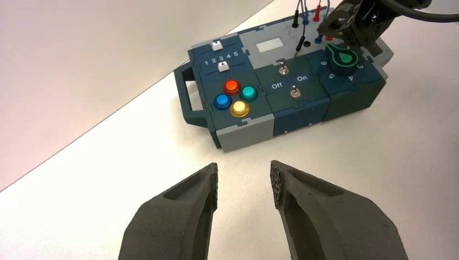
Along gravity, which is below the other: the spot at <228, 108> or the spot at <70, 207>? spot at <70, 207>
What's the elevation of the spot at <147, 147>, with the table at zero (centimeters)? 0.0
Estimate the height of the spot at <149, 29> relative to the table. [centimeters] 12.6
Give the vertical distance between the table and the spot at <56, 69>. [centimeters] 15.8
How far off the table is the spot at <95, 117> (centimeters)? 2.1
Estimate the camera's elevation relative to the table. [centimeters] 43.0
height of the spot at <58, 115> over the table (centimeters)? 7.9
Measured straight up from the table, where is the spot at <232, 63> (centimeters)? 8.7
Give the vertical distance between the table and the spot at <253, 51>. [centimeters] 8.6
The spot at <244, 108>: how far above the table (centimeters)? 9.4
